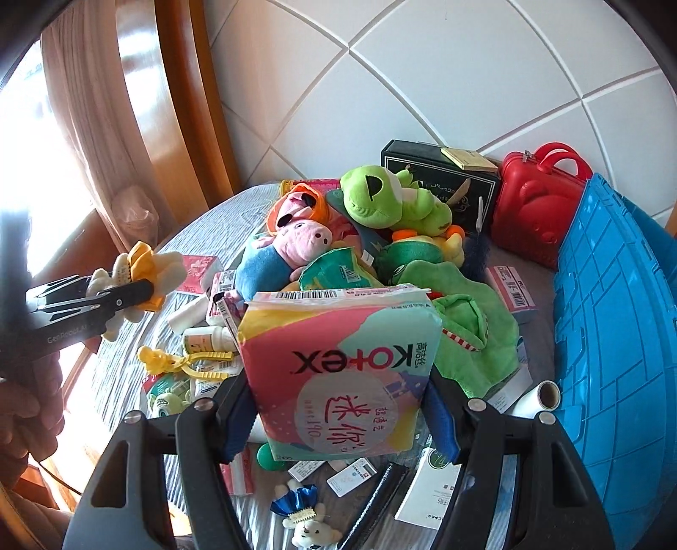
Prompt: Compare the yellow clip near [185, 363] with pixel [481, 134]: which one is closer to the camera?
Options: pixel [481, 134] | the yellow clip near [185, 363]
Response: the yellow clip near [185, 363]

Prompt: Which one is closer to the lens, pixel [276, 76] or pixel [264, 345], in this image?
Options: pixel [264, 345] | pixel [276, 76]
Response: pixel [264, 345]

Prompt: Depth reading at pixel [512, 163]?
Options: 62.8 centimeters | 41.8 centimeters
Response: 41.8 centimeters

Prompt: What distance is there between the yellow clip near [185, 363] and pixel [512, 163]?
Options: 74.9 centimeters | 188.4 centimeters | 298.9 centimeters | 118.8 centimeters
Response: 74.9 centimeters

Prompt: what's the real distance pixel [481, 134] to pixel [276, 76]
Options: 59.0 centimeters | 85.7 centimeters
Response: 59.0 centimeters

Prompt: In this image, is pixel [191, 395] over 20 centimeters away from the camera?
Options: No | Yes
Response: Yes

Prompt: what depth is pixel [429, 303] at
Options: 9.3 centimeters | 5.2 centimeters | 16.5 centimeters
Response: 9.3 centimeters

Prompt: How far is pixel [415, 180] to pixel [264, 345]?
Options: 137.1 centimeters | 88.2 centimeters | 36.5 centimeters | 56.7 centimeters
Response: 56.7 centimeters

